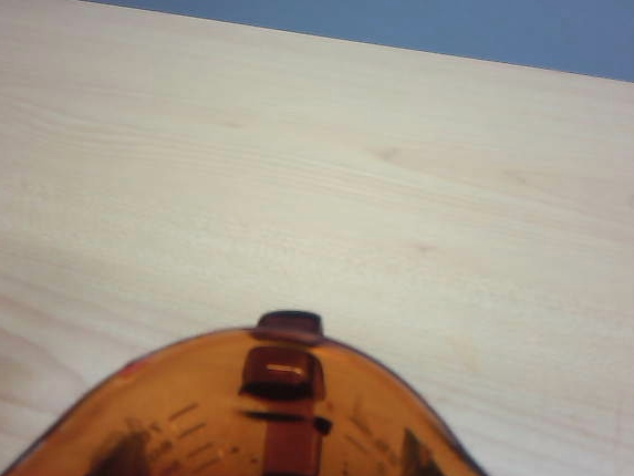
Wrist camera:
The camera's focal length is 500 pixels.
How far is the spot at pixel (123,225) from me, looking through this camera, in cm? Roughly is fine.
approximately 22 cm
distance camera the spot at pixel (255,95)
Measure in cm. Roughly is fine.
approximately 33 cm
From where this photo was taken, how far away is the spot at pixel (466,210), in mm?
approximately 240 mm
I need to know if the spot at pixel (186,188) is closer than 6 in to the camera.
no
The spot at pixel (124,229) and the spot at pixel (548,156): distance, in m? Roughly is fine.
approximately 0.23 m
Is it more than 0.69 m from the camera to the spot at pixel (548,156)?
no
